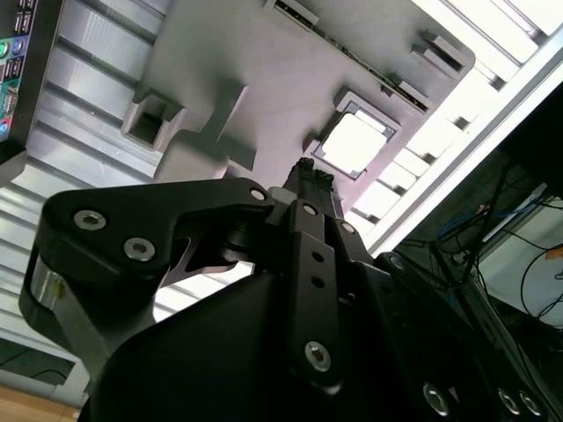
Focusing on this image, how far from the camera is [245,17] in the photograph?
0.839ft

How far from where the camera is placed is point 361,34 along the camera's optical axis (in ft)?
0.854

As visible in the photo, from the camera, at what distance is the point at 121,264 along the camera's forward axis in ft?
0.224

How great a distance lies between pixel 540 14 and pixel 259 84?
0.217 meters

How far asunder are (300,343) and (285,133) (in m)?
0.254

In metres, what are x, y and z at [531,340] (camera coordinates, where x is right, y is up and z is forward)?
(1.179, -0.615, 1.615)

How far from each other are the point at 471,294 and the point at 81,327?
1.239 meters

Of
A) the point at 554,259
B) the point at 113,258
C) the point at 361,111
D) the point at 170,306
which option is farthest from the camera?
the point at 554,259

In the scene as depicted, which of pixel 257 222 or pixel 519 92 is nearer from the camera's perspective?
pixel 257 222

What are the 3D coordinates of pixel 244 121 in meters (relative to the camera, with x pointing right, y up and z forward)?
(-0.030, 0.075, 0.298)

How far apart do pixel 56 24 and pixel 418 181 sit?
0.324 meters

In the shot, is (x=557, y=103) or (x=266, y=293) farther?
(x=557, y=103)

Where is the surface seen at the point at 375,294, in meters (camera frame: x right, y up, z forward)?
(0.024, -0.022, 0.089)

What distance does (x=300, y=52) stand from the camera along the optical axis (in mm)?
268

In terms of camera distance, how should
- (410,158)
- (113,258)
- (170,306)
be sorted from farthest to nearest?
(170,306) > (410,158) > (113,258)

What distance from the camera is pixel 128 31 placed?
268mm

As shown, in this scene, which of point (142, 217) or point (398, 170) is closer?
point (142, 217)

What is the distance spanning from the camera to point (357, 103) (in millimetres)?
276

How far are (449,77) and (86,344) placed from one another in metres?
0.300

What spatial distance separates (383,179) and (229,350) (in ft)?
0.968

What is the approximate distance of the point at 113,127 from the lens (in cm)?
30.9

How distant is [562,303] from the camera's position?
1400mm

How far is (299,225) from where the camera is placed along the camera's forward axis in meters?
0.109
